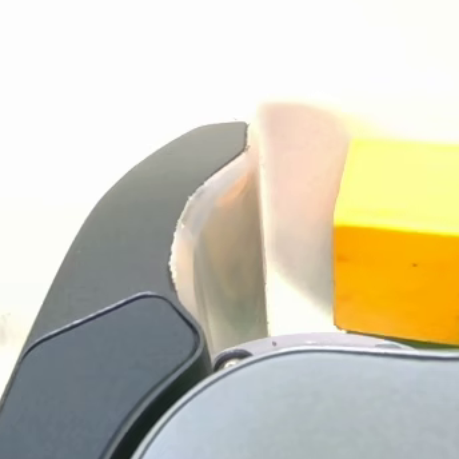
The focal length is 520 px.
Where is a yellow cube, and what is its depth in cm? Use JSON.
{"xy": [419, 236], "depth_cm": 12.3}
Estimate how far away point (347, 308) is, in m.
0.140
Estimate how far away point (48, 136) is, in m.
0.191
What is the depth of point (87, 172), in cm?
19.6
